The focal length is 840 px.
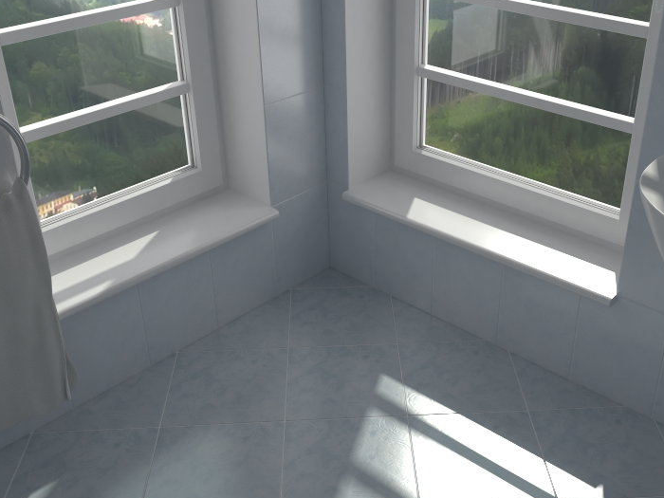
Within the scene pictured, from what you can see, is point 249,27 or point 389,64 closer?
point 249,27

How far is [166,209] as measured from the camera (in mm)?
2639

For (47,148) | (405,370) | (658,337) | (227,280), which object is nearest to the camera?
(658,337)

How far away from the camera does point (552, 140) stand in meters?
2.38

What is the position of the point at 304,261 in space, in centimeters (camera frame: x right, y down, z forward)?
(-9, 4, 288)

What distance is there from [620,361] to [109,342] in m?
1.41

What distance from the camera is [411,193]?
8.95ft

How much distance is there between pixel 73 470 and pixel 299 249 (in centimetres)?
103

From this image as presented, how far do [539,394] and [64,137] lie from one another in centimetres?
148

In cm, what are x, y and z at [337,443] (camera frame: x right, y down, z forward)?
(1, 51, 221)

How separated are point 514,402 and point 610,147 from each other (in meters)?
0.75

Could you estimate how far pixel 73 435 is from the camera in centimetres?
227

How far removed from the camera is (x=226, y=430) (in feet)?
7.44

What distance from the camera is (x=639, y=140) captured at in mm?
2166

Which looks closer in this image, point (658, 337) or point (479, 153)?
point (658, 337)

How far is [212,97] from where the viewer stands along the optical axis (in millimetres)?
2594

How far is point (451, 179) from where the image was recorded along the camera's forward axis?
2.69 m

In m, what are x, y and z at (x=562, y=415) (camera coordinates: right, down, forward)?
(0.63, 0.45, 2.27)

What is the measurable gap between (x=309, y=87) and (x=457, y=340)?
91cm

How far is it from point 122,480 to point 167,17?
4.13 feet

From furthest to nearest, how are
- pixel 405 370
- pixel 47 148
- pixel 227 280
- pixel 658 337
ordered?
pixel 227 280 > pixel 405 370 > pixel 47 148 > pixel 658 337

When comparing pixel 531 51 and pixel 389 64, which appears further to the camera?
pixel 389 64

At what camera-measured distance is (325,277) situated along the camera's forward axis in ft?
9.60
